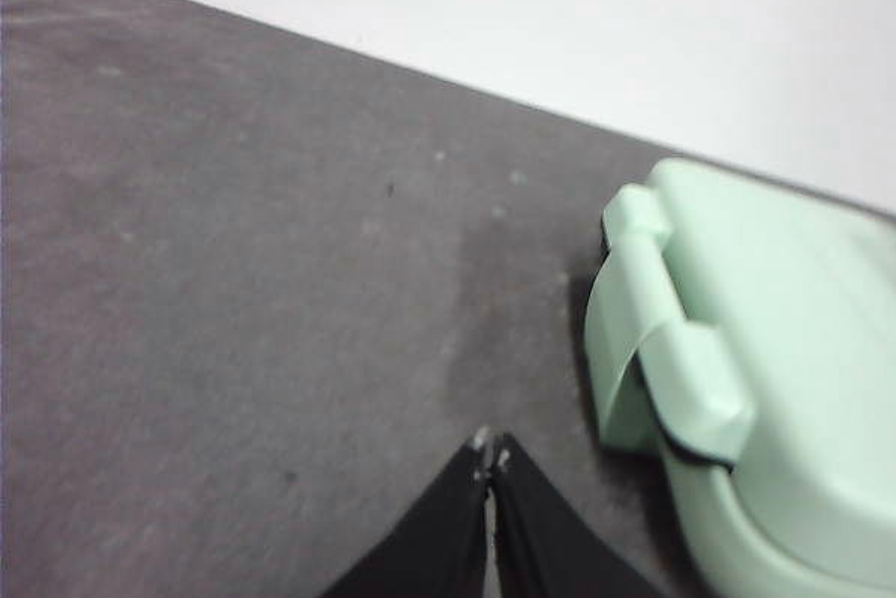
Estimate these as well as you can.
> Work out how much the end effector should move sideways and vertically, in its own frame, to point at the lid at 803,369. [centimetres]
right by 10.9 centimetres, then down by 3.8 centimetres
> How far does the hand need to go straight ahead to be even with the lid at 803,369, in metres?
around 0.111 metres
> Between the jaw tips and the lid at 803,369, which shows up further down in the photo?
the jaw tips
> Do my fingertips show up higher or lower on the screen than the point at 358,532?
higher
